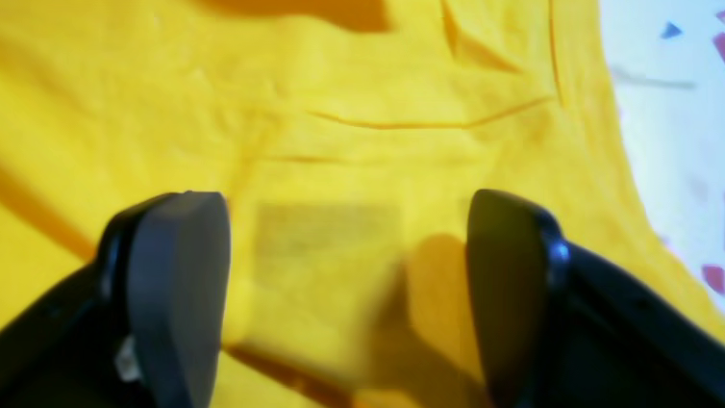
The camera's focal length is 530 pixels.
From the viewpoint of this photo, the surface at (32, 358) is 0.063 m away.
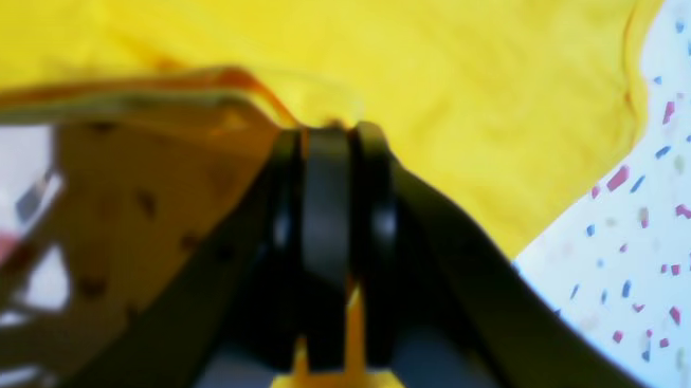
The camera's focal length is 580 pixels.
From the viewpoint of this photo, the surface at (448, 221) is 0.086 m away.
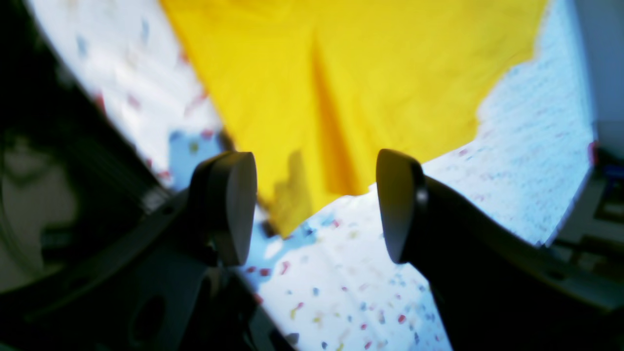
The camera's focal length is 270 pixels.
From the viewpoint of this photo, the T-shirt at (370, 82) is 0.280 m away.
